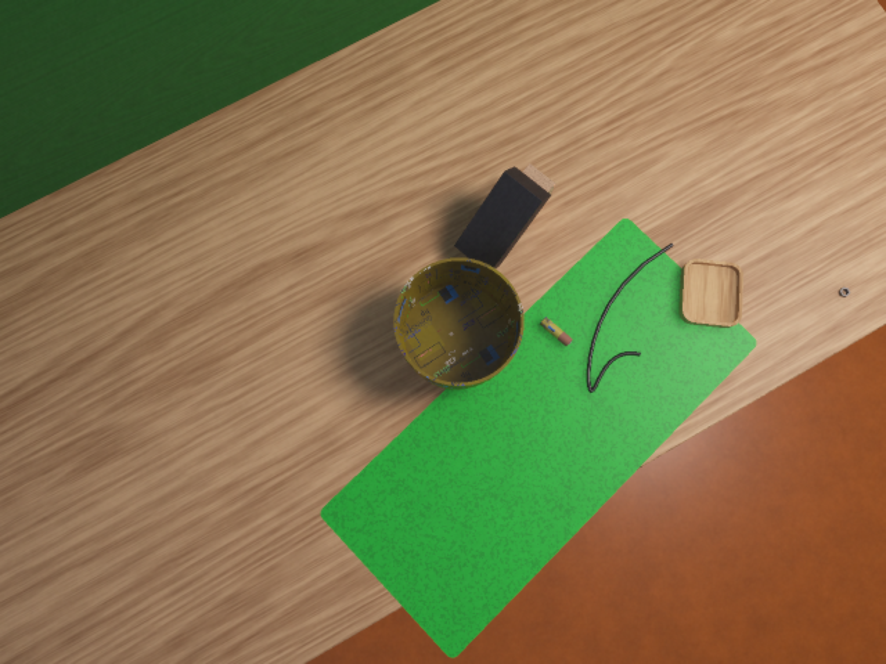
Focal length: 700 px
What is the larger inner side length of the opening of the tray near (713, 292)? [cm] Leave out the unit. 8.5
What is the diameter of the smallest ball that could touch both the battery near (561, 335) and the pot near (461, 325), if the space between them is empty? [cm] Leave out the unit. 4.2
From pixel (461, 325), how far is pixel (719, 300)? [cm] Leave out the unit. 37.3
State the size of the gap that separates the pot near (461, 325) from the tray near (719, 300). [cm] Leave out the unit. 24.4
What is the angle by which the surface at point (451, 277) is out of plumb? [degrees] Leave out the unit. 4
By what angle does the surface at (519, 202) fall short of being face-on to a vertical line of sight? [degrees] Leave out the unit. 40
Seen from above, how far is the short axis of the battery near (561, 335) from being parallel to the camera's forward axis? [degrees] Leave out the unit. 41
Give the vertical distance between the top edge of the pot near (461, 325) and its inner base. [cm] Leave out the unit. 10.8
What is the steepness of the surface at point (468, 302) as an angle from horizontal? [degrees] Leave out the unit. 0
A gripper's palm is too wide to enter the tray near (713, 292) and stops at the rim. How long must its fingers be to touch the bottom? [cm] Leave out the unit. 1.1
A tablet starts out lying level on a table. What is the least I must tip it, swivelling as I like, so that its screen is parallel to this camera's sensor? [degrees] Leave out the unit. 10
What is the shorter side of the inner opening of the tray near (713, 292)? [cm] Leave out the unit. 7.5
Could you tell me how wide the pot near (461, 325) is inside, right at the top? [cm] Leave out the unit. 15.8
